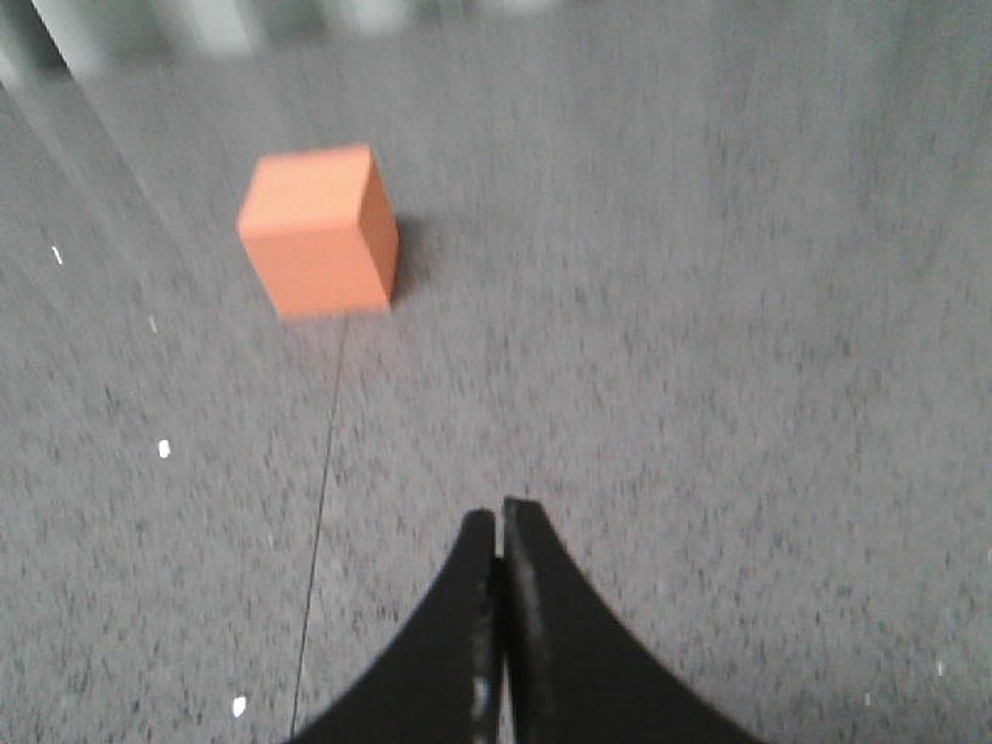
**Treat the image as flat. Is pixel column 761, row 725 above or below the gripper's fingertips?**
Below

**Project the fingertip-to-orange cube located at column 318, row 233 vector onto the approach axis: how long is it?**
10.3 in

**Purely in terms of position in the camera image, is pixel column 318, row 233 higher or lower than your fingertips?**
Higher

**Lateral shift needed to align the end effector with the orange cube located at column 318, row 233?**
Left: 3.4 in

